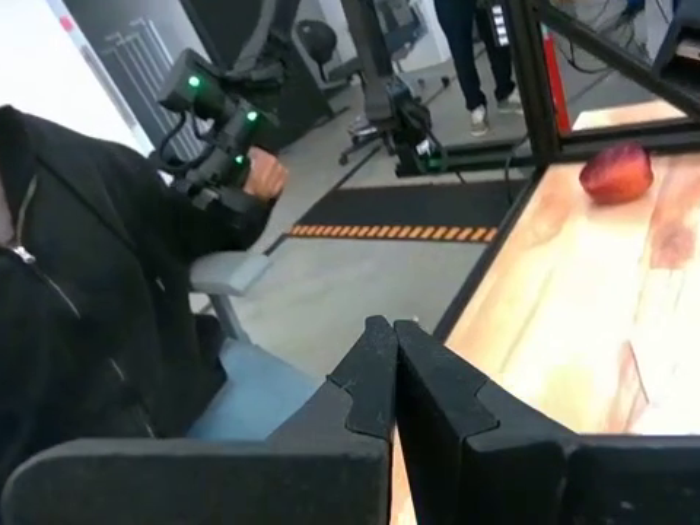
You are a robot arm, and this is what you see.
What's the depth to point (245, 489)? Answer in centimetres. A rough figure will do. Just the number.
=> 4
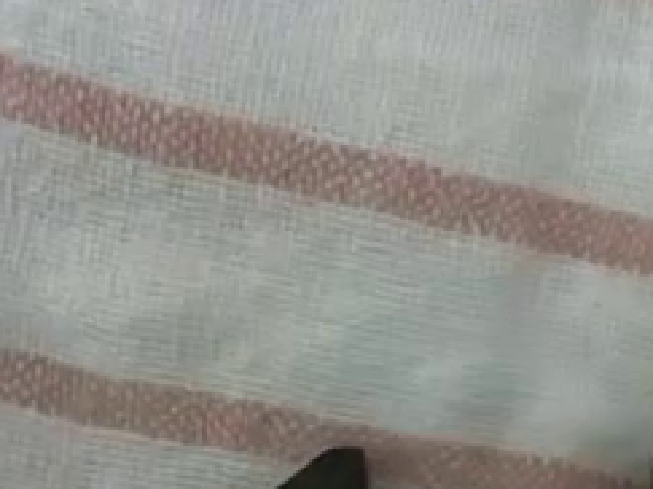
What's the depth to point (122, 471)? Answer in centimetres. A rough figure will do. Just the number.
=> 11
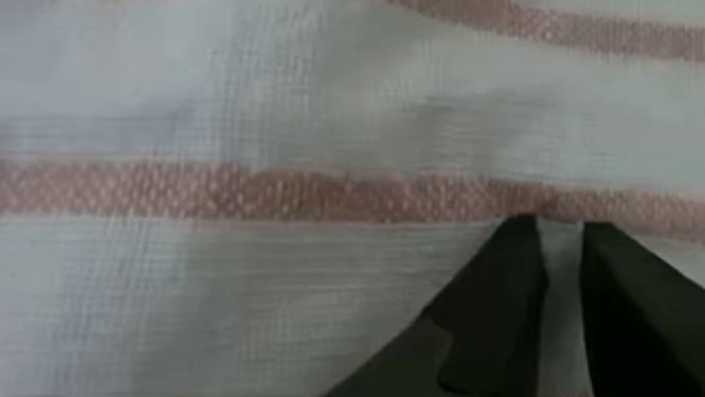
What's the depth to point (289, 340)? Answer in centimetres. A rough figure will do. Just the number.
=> 10
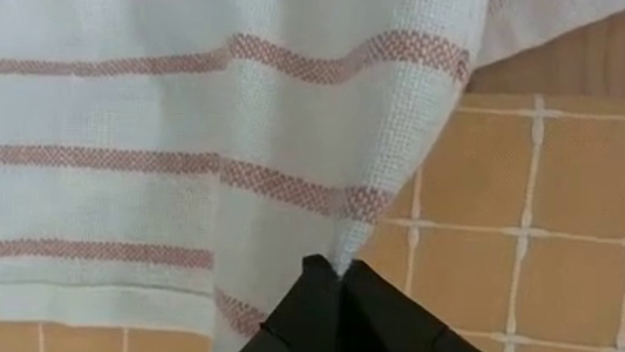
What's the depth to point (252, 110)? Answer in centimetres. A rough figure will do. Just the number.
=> 14
